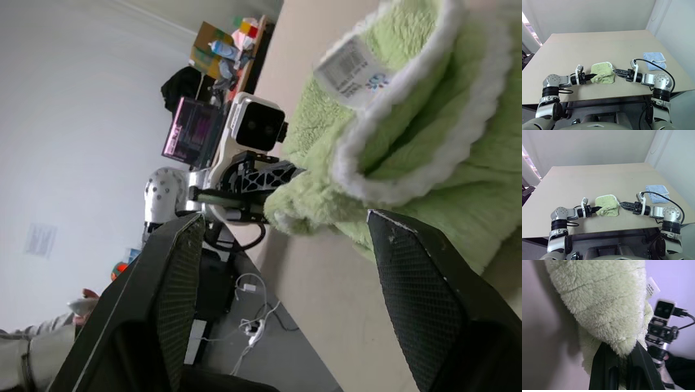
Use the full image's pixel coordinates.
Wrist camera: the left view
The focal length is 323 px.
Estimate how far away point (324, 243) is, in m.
0.265
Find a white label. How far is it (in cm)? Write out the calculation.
Location: (352, 65)
Endpoints: (330, 95), (372, 53)
Span in pixels = √((372 − 330)² + (95 − 53)²) = 59 px
Actual span ≈ 3.0 cm
Distance = focal length × actual span / span in pixels = 323 × 3.0 / 59 = 16.4 cm
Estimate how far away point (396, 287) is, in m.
0.085
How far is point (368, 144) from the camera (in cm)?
12.0
